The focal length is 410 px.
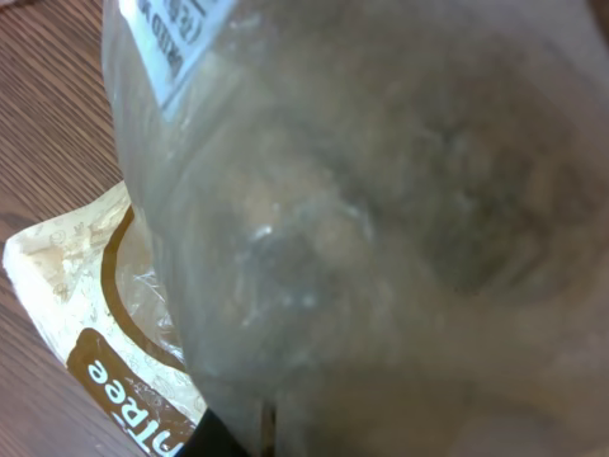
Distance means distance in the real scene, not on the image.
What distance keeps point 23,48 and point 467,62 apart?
0.601 ft

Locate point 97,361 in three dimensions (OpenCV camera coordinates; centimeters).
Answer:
(-9.9, 6.3, 19.0)

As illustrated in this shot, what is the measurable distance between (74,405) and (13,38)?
0.181 meters

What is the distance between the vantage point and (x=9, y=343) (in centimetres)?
21.1

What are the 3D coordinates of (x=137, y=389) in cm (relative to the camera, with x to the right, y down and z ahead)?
(-7.8, 7.5, 18.8)

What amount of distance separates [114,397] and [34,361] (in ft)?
0.180

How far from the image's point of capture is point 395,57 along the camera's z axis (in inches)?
4.81

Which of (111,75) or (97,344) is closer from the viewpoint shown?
(111,75)

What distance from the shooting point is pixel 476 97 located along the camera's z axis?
12.1cm

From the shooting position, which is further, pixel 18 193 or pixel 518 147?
pixel 18 193

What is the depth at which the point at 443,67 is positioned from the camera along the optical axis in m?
0.122

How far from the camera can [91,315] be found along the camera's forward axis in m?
0.185

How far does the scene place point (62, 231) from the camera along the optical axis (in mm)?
188

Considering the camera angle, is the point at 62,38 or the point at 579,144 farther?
the point at 62,38

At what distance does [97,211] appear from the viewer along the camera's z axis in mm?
182

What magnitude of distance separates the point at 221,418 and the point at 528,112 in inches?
4.51

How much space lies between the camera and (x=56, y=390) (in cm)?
21.0
